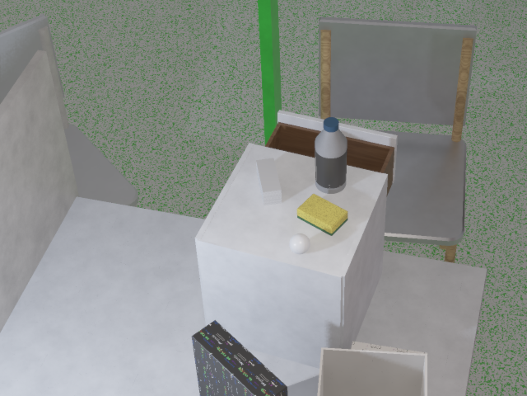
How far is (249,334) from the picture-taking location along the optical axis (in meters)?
2.220

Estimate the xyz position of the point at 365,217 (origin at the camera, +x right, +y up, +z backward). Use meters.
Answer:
(0.199, -0.038, -2.091)

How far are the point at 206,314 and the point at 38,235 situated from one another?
464 millimetres

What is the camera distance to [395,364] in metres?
2.046

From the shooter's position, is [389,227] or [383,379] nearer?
[383,379]

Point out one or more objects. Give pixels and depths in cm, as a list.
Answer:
- bottle [331,157]: 207.1 cm

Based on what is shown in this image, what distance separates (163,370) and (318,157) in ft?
1.827

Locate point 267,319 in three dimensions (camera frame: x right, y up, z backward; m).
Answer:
(0.007, -0.245, -2.161)

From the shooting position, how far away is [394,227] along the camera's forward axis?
112.69 inches

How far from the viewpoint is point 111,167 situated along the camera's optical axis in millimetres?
3070

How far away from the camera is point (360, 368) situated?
81.37 inches

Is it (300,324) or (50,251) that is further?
(50,251)

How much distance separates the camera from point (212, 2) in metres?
4.433

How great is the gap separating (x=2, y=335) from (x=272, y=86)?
109.0 cm

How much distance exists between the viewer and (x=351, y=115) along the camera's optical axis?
309.4cm

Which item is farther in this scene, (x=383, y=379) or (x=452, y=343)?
(x=452, y=343)

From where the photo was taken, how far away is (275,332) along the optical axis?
218.2 cm

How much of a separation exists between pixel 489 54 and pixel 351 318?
2.226m
